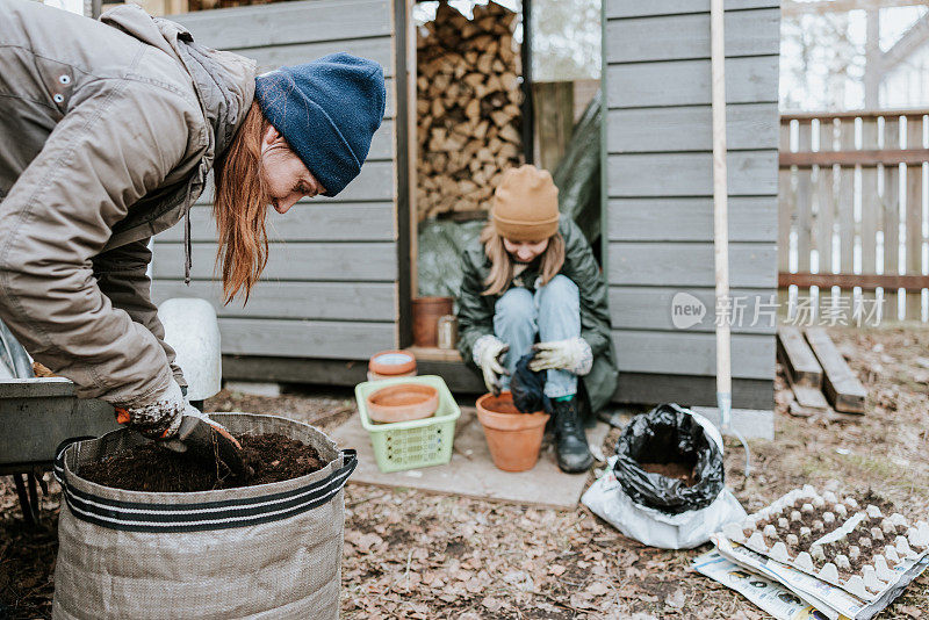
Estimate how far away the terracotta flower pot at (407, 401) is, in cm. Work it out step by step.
Edge pixels: (366, 407), (438, 398)
Real size ≈ 29.7 cm
Apparent size = √((438 − 366)² + (407 − 398)²) = 73 px
Focal length ≈ 690 px
Distance from the camera = focal length × real size ÷ apparent size = 690 × 29.7 ÷ 73 = 280.7 cm
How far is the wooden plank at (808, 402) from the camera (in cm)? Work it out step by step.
Edge pixels: (792, 408), (829, 408)
Real size ≈ 19.4 cm
Apparent size = 829 − 792 = 37 px
Distance from the camera = focal length × real size ÷ apparent size = 690 × 19.4 ÷ 37 = 361.8 cm
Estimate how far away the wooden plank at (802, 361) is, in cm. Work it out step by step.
Edge pixels: (780, 327), (815, 387)
Real size ≈ 40.1 cm
Apparent size = √((815 − 780)² + (387 − 327)²) = 69 px
Distance from the camera = focal length × real size ÷ apparent size = 690 × 40.1 ÷ 69 = 401.0 cm
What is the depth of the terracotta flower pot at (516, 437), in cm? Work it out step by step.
Edge pixels: (509, 392), (509, 472)
Real size ≈ 31.4 cm
Apparent size = 472 − 392 = 80 px
Distance from the camera = focal length × real size ÷ apparent size = 690 × 31.4 ÷ 80 = 270.8 cm
